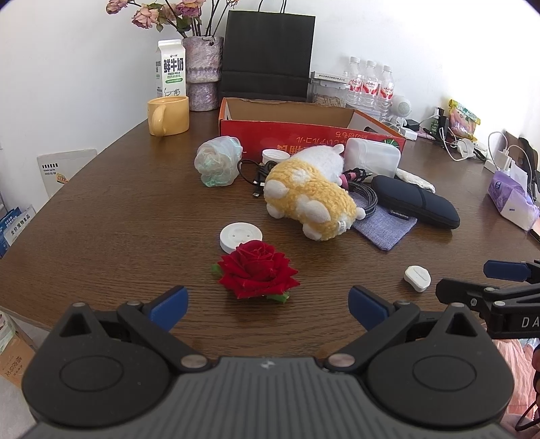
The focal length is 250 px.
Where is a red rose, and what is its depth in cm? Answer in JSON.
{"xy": [253, 270], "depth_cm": 17.8}
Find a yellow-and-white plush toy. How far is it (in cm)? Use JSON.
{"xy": [302, 189], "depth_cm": 24.0}
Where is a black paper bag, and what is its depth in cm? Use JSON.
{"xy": [267, 48], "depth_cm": 59.3}
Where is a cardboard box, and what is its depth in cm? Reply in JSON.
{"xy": [291, 127], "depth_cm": 36.0}
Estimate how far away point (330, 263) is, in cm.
23.3
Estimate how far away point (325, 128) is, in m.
0.367
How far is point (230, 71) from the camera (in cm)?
63.3
